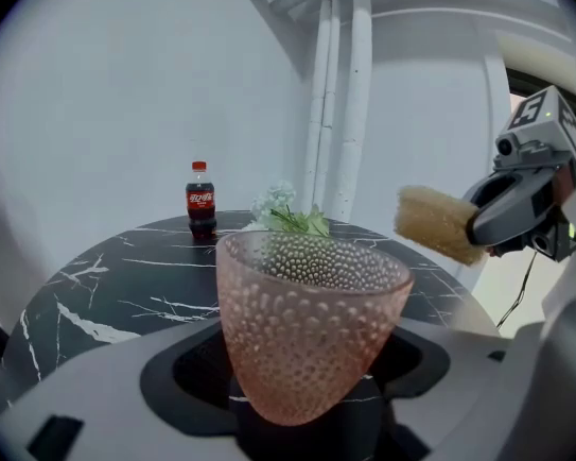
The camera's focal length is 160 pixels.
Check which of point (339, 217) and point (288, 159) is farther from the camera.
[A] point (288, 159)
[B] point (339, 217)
[A]
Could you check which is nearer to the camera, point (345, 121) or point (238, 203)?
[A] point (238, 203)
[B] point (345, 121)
[B]
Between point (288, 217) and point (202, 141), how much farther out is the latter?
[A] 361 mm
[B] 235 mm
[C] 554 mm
[A]
